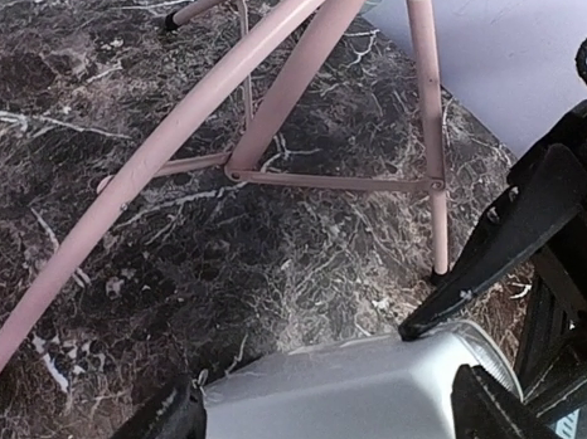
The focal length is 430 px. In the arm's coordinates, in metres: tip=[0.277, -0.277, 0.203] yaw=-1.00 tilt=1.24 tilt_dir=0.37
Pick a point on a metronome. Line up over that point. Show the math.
Metronome: at (345, 389)
Going straight down, the gripper lands at: (247, 423)
Gap right in the image ~ 0.015 m
Gap up in the image ~ 0.007 m
Image right, in the arm's axes = (cos(yaw), sin(yaw)) = (cos(-1.00), sin(-1.00)) = (0.540, -0.841)
Image up, in the arm's axes = (-sin(yaw), cos(yaw)) = (0.841, 0.540)
Move = gap right * image right + gap up * image up = 0.015 * (0.540, -0.841) + 0.007 * (0.841, 0.540) = (0.014, -0.009) m
Target = tip + move = (0.277, -0.277) + (0.014, -0.009) = (0.291, -0.286) m
Length of the move = sqrt(0.014**2 + (-0.009)**2) = 0.017 m
Lined up before moving (within 0.02 m)? 0.017 < 0.02, so yes
